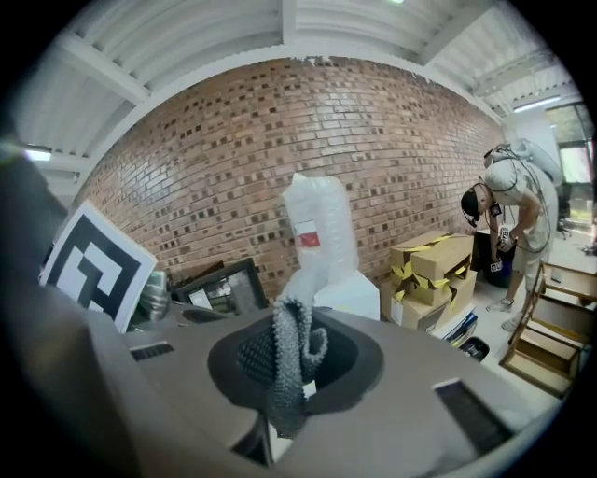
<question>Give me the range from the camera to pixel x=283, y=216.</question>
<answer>Roughly 812 mm.</answer>
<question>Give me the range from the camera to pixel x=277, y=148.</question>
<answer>Roughly 750 mm.</answer>
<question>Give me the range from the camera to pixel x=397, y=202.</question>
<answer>Roughly 846 mm.</answer>
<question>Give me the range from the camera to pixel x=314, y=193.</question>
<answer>Roughly 485 mm.</answer>
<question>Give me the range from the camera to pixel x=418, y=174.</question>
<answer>Roughly 827 mm.</answer>
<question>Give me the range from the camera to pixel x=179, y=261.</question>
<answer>Roughly 814 mm.</answer>
